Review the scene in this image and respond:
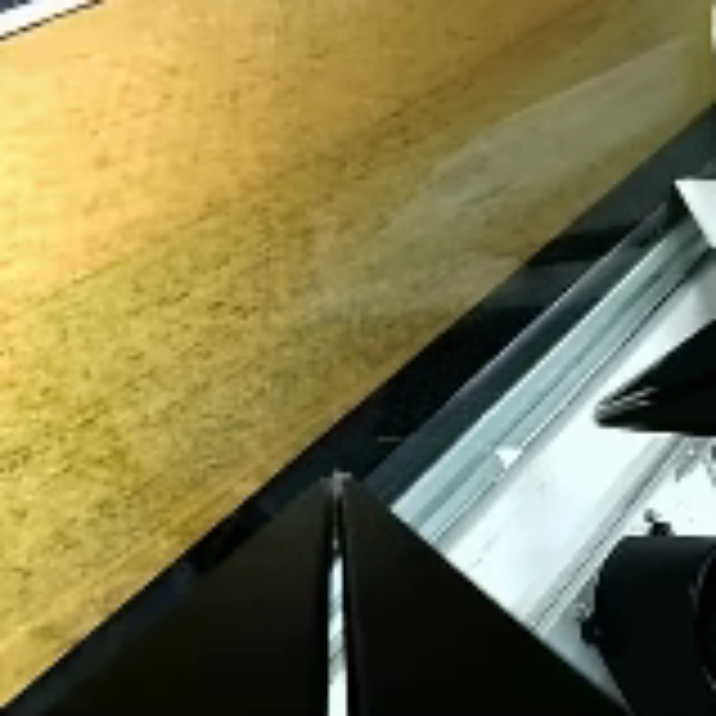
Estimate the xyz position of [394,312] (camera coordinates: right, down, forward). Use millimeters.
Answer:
(18, -22, 541)

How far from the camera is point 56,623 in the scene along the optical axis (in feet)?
1.33

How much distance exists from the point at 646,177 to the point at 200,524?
1.294 feet

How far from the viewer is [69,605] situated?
1.347ft

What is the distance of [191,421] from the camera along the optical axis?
453 mm

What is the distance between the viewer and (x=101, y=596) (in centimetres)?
42.0

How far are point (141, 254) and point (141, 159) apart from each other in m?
0.04

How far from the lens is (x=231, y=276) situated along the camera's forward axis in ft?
1.55

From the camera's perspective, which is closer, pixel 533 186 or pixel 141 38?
pixel 141 38

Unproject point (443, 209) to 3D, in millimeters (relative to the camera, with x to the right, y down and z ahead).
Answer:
(45, -78, 569)

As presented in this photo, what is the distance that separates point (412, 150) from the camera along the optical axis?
554 millimetres

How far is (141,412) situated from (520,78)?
0.31 m

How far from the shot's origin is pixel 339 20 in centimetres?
52.2

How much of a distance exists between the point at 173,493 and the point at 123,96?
16.4 centimetres

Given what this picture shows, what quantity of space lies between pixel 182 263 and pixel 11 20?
0.12m

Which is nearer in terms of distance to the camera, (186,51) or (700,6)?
(186,51)

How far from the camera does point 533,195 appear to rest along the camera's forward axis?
620mm

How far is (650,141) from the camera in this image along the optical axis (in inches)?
27.63

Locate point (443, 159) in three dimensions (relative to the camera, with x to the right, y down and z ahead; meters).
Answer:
(0.045, -0.104, 0.571)

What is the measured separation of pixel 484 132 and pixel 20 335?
11.67 inches
